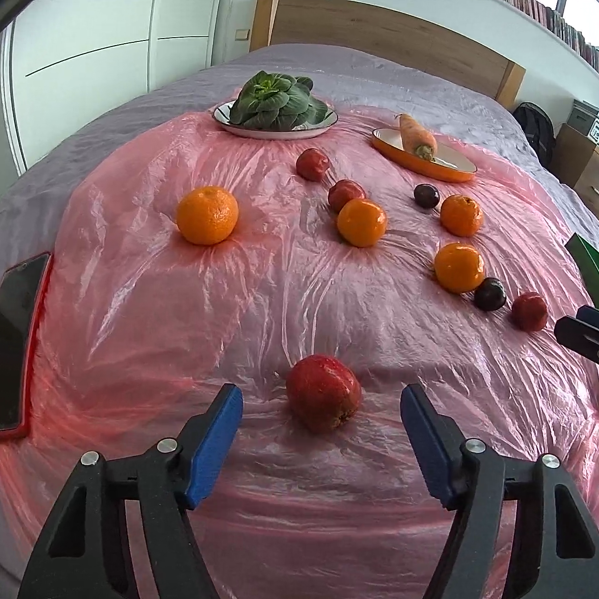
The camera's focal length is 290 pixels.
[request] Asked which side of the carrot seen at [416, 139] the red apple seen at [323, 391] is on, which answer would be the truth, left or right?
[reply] Left.
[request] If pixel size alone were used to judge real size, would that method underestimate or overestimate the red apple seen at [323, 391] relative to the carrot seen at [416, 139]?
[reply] Overestimate.
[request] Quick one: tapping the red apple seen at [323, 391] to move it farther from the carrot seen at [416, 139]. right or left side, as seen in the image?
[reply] Right.
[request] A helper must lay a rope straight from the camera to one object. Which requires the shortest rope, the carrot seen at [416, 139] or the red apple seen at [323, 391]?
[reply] The red apple.
